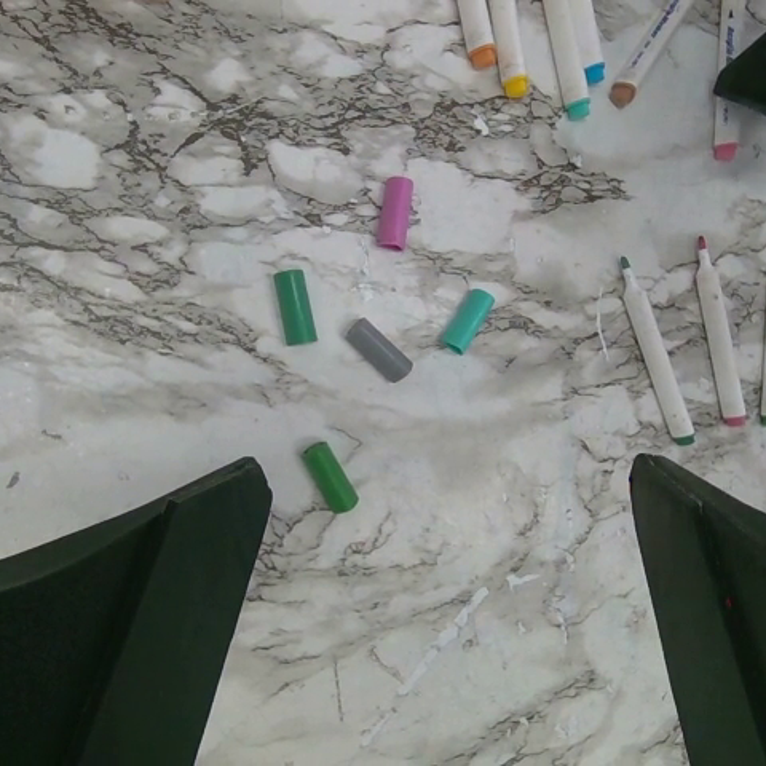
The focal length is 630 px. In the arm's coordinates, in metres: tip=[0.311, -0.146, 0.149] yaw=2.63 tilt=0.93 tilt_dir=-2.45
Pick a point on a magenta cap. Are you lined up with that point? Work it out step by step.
Magenta cap: pixel (393, 232)
Going straight down, the gripper lands at: (323, 427)
Error right in the image: about 0.027 m
Error up in the image: about 0.084 m
Image right, in the arm's axes = (cos(yaw), sin(yaw)) = (cos(2.63), sin(2.63)) = (-0.872, 0.490)
Image up, in the arm's axes = (-sin(yaw), cos(yaw)) = (-0.490, -0.872)
Move = error right * image right + error up * image up = 0.027 * (-0.872, 0.490) + 0.084 * (-0.490, -0.872) = (-0.065, -0.060) m
Goal = tip + move = (0.311, -0.146) + (-0.065, -0.060) = (0.246, -0.206) m
Distance to move = sqrt((-0.065)^2 + (-0.060)^2) = 0.088 m
Lined up (within 0.02 m)? 0.088 >= 0.02, so no
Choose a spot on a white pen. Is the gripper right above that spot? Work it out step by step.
White pen: pixel (637, 304)
Going straight down, the gripper lands at: (323, 427)
Error right in the image: about 0.165 m
Error up in the image: about 0.059 m
Image right, in the arm's axes = (cos(yaw), sin(yaw)) = (cos(2.63), sin(2.63)) = (-0.872, 0.490)
Image up, in the arm's axes = (-sin(yaw), cos(yaw)) = (-0.490, -0.872)
Move = error right * image right + error up * image up = 0.165 * (-0.872, 0.490) + 0.059 * (-0.490, -0.872) = (-0.173, 0.029) m
Goal = tip + move = (0.311, -0.146) + (-0.173, 0.029) = (0.138, -0.117) m
Distance to move = sqrt((-0.173)^2 + 0.029^2) = 0.175 m
Lined up (within 0.02 m)? 0.175 >= 0.02, so no
